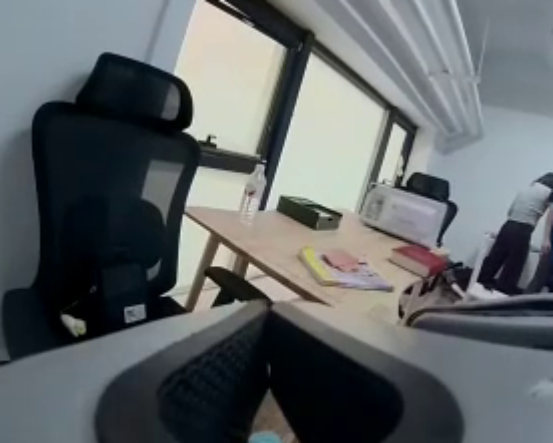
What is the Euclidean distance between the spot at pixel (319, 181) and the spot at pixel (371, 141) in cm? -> 94.6cm
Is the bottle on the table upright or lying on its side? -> Upright
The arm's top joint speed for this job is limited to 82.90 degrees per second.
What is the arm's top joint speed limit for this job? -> 82.90 degrees per second
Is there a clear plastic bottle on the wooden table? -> Yes, a clear plastic bottle is on the table.
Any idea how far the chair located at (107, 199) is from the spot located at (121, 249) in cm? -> 15.6cm
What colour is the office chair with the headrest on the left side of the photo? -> The office chair on the left is black.
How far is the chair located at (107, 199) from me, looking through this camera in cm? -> 78.9cm
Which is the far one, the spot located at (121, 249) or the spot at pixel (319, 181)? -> the spot at pixel (319, 181)
